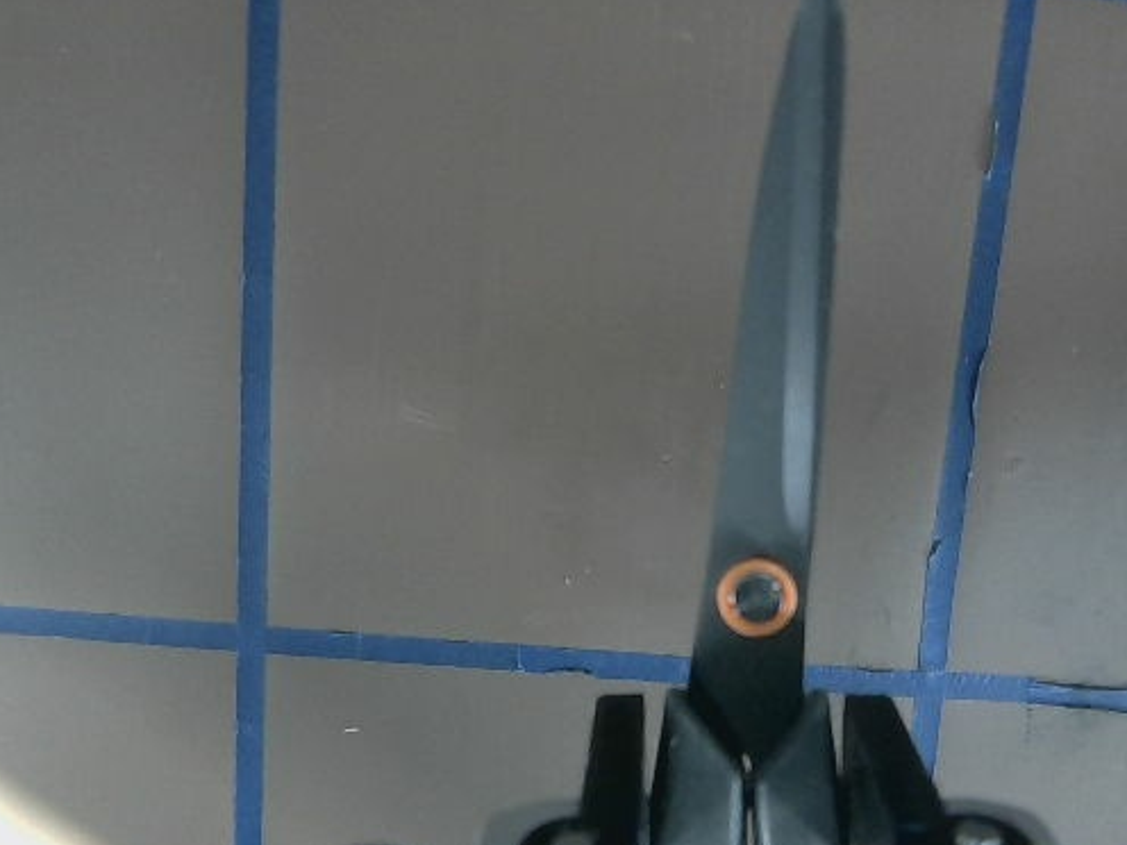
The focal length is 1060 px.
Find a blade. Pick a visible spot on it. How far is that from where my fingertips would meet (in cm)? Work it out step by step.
Where the fingertips would meet: pixel (748, 752), depth ≈ 15.9 cm
Blade: pixel (741, 668), depth ≈ 14.0 cm
Ahead = object depth − fingertip depth = 14.0 − 15.9 = -1.9 cm
Right of the fingertips ≈ -0.2 cm
Down from the fingertips ≈ -1.6 cm
Distance = √(ahead² + right² + down²) = √((-1.9)² + (-0.2)² + (-1.6)²) = 2.5 cm
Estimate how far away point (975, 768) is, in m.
0.39
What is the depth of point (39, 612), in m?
0.36
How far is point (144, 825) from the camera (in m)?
0.38
